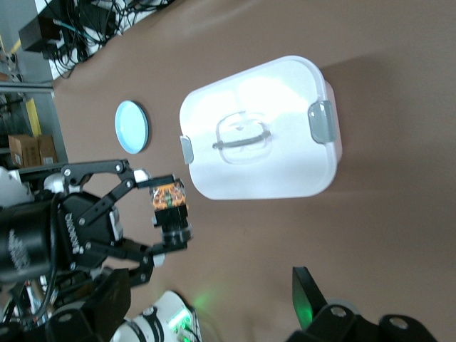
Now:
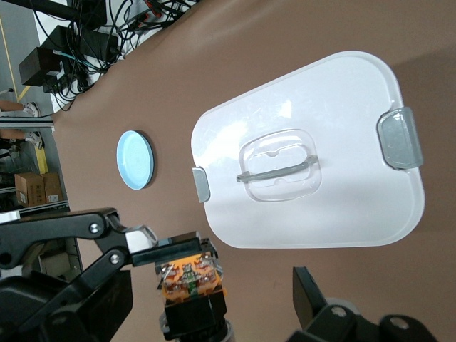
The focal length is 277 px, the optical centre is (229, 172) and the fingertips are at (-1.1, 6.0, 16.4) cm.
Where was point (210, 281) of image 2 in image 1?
[179, 199]
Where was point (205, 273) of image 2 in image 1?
[176, 195]
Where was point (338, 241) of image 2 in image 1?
[280, 193]
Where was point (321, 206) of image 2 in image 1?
[271, 168]
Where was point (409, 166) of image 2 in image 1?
[326, 141]
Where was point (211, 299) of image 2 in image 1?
[179, 208]
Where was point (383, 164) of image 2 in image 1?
[311, 139]
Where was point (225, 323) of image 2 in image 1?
[186, 221]
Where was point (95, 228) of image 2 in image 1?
[118, 168]
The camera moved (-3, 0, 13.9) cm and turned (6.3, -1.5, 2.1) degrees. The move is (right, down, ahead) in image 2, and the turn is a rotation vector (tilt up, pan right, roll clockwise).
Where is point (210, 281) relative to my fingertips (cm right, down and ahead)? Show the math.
Match in image 1: (179, 199)
Lens distortion: small
Corrected for the turn = (179, 199) rotated by (-6.3, 1.5, -2.1) degrees = (187, 232)
Shift in y = 232 − 281 = -49 px
Pixels from centre = 232 − 172 = 60 px
Depth = (focal length × move down − pixels from centre × move ahead) ÷ shift = (277 × 0 − 60 × 13.9) ÷ (-49) = (0 − 834) ÷ (-49) = -834 ÷ (-49) = 17.0 cm
Right of the camera = (x − centre x) × depth ÷ focal length = (210 − 229) × 17.0 ÷ 277 = -1.2 cm
Down from the camera = (y − centre y) × depth ÷ focal length = (281 − 172) × 17.0 ÷ 277 = 6.7 cm
Offset = (right, down, depth) − fingertips = (-1.2, 6.7, 17.0) − (-1.1, 6.0, 16.4) = (-0.1, 0.7, 0.6) cm
Is that point where the fingertips would close? maybe
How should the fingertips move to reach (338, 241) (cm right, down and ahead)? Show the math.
Match in image 1: (280, 193)
Lens distortion: small
Corrected for the turn = (280, 193) rotated by (-6.3, 1.5, -2.1) degrees = (290, 222)
Shift in x = 290 − 338 = -48 px
Pixels from centre = 290 − 229 = 61 px
Depth = (focal length × move right − pixels from centre × move ahead) ÷ shift = (277 × (-3) − 61 × 13.9) ÷ (-48) = (-831 − 847.9) ÷ (-48) = -1678.9 ÷ (-48) = 35.0 cm
Right of the camera = (x − centre x) × depth ÷ focal length = (338 − 229) × 35.0 ÷ 277 = 13.8 cm
Down from the camera = (y − centre y) × depth ÷ focal length = (241 − 172) × 35.0 ÷ 277 = 8.7 cm
Offset = (right, down, depth) − fingertips = (13.8, 8.7, 35.0) − (-1.1, 6.0, 16.4) = (14.9, 2.7, 18.6) cm
Is that point where the fingertips would close? no
